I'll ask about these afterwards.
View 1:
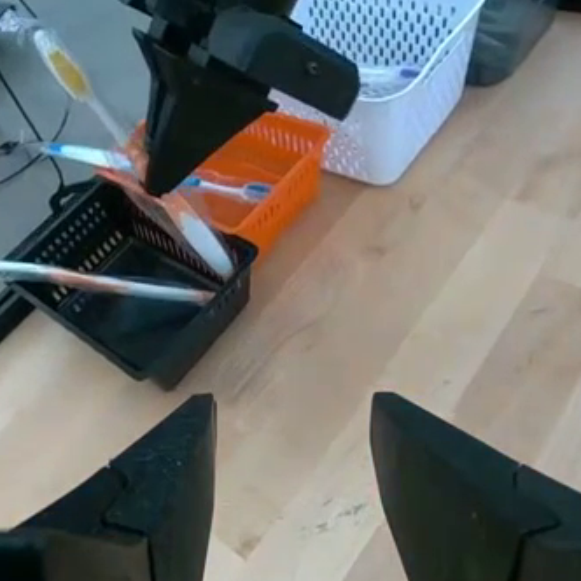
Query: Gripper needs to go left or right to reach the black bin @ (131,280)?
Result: left
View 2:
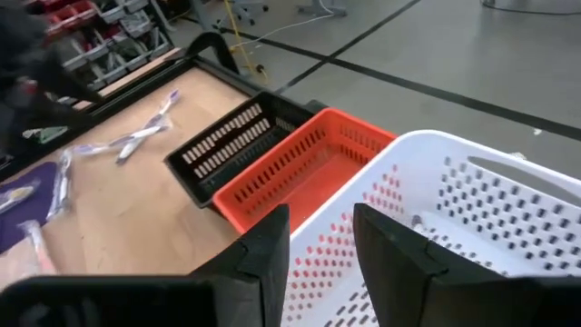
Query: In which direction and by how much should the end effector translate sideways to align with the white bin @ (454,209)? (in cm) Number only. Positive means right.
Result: 11.8
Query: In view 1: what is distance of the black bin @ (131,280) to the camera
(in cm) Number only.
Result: 39.5
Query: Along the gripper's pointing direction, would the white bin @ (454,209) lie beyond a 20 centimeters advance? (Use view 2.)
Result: Nope
